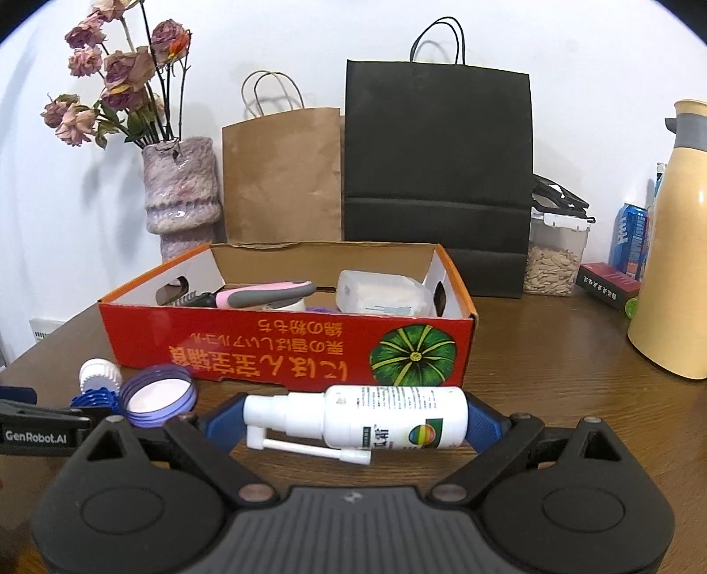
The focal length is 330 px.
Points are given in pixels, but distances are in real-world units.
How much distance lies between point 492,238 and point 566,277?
0.148m

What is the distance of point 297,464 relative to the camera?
188 mm

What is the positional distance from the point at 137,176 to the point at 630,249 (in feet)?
3.249

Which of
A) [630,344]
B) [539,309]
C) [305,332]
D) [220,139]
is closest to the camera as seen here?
[305,332]

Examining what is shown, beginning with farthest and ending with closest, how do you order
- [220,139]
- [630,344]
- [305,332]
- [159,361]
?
[220,139] → [630,344] → [159,361] → [305,332]

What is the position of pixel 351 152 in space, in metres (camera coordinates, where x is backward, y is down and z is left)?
(-0.392, -0.217, 0.004)

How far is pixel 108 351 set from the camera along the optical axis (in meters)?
0.305

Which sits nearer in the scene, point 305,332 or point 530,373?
point 305,332

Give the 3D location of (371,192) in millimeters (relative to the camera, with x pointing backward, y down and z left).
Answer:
(-410, -166, -22)

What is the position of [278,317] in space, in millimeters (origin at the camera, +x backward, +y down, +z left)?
(-221, -1, 52)

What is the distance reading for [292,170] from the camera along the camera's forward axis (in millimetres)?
450

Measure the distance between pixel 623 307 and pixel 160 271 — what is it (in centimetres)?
65.2

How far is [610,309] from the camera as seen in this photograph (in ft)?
1.307

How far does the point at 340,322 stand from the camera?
0.712ft

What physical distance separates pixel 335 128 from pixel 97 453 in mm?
487

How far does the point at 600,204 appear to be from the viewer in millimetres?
463

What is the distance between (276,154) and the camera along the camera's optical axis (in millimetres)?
448

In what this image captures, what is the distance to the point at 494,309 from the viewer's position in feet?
1.296

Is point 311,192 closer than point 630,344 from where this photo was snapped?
No

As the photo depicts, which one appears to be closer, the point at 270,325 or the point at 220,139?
the point at 270,325

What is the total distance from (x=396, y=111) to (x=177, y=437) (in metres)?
0.432

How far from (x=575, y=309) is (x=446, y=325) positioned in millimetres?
319

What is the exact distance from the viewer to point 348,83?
356 millimetres
